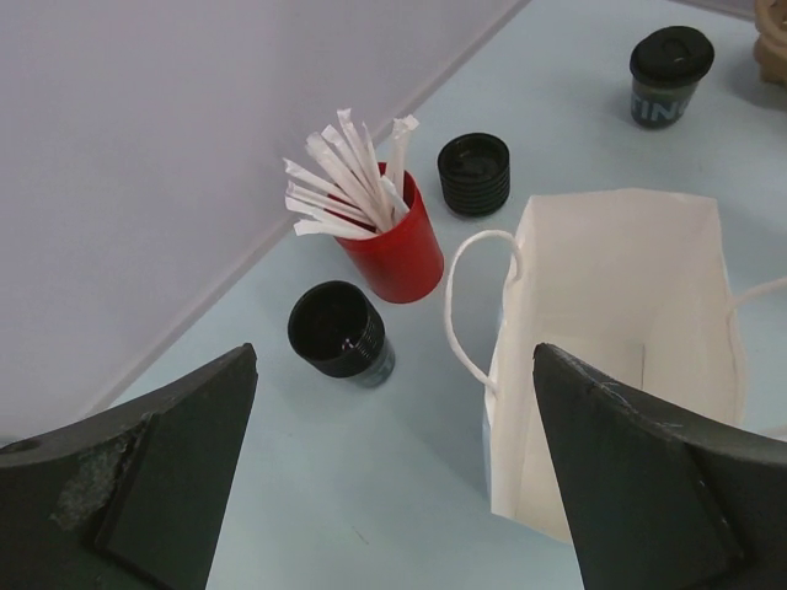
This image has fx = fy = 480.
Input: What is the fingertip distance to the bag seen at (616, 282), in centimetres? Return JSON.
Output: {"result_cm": 32.8}
